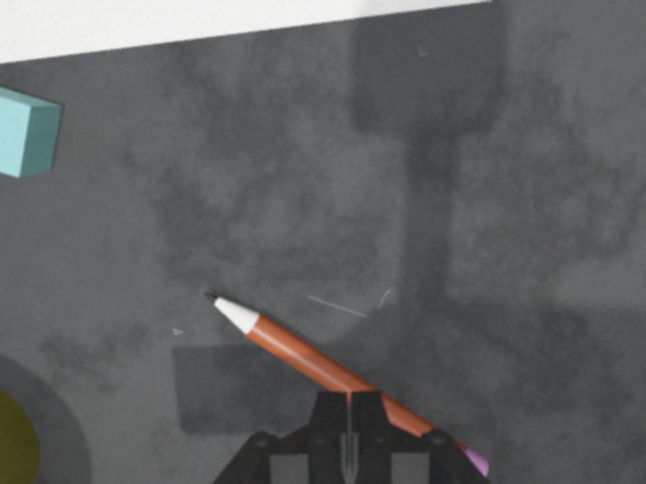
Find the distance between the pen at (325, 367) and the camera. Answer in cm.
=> 18.0 cm
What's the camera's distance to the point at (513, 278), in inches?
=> 7.0 in
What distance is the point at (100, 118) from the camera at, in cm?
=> 17.0 cm
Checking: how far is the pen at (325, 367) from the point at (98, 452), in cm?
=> 9.2 cm
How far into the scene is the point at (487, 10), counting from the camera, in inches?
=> 6.2 in
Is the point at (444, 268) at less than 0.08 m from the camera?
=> no
